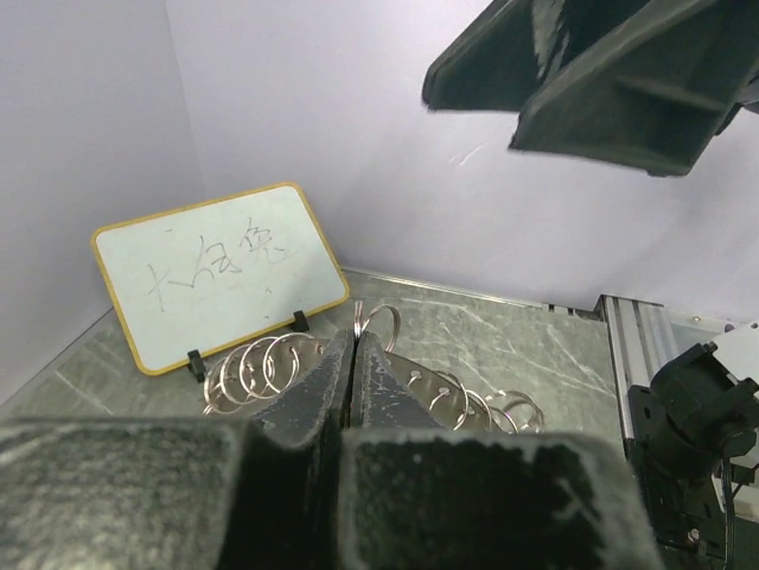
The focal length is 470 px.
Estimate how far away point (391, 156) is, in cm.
70.8
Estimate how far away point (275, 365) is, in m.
0.594
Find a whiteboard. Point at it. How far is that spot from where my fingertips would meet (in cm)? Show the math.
Where the fingertips would meet: at (382, 346), depth: about 14.9 cm
Whiteboard: at (206, 276), depth: about 63.0 cm
Forward = object depth - fingertip depth = 63.0 - 14.9 = 48.1 cm
Right of the fingertips: about -23.4 cm
Down from the fingertips: about -3.5 cm
Total distance = sqrt(forward^2 + right^2 + down^2) = sqrt(48.1^2 + (-23.4)^2 + (-3.5)^2) = 53.6 cm
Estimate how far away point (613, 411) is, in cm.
56.8
